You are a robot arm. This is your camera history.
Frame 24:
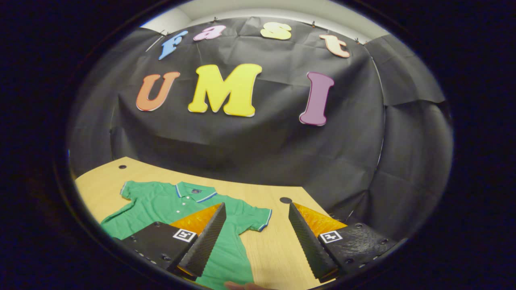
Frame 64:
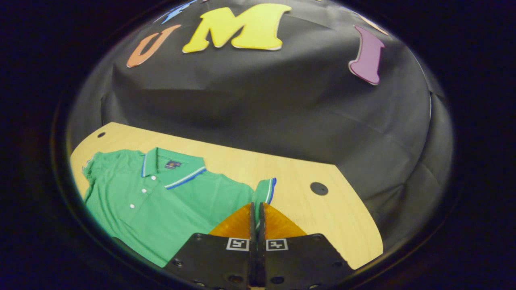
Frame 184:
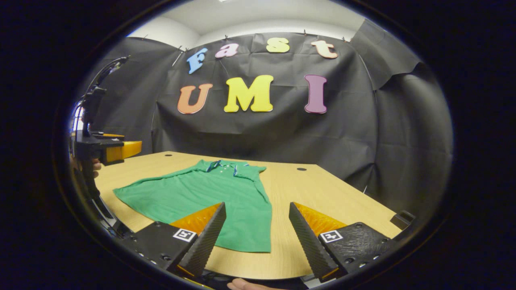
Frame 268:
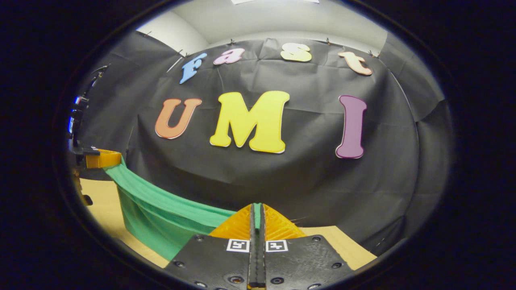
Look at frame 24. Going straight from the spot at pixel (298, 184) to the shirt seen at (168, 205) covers sixty-one centimetres.
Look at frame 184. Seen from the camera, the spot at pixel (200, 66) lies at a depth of eighty-seven centimetres.
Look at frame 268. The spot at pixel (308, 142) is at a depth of forty-six centimetres.
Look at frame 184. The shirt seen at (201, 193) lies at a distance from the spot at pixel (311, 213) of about thirty-three centimetres.
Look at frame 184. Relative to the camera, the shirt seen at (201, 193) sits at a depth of thirty-four centimetres.
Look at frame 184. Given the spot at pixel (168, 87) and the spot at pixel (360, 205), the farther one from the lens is the spot at pixel (168, 87).
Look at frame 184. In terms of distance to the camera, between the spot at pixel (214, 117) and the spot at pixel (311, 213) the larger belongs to the spot at pixel (214, 117).
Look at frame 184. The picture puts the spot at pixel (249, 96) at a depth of eighty-one centimetres.
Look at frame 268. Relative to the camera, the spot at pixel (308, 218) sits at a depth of forty-five centimetres.
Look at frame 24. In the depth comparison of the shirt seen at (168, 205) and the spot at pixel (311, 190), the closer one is the shirt seen at (168, 205).
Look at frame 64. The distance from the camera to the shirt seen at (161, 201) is sixteen centimetres.
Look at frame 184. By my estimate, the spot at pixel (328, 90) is sixty-eight centimetres from the camera.
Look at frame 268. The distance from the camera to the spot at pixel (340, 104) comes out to forty-four centimetres.
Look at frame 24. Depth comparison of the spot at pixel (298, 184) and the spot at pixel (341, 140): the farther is the spot at pixel (298, 184).
